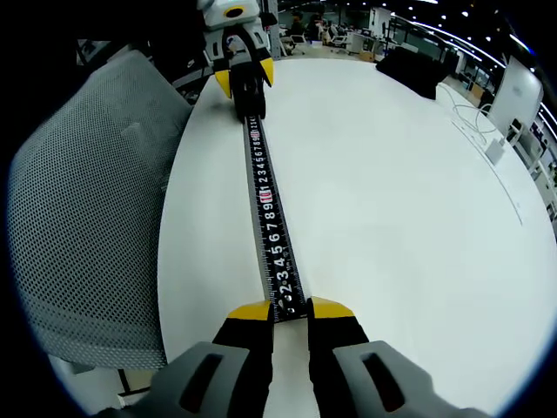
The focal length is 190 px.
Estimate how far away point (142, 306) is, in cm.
12.0
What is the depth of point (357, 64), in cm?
44.4
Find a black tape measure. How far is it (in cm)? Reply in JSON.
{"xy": [275, 254], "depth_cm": 13.5}
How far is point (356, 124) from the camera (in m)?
0.237
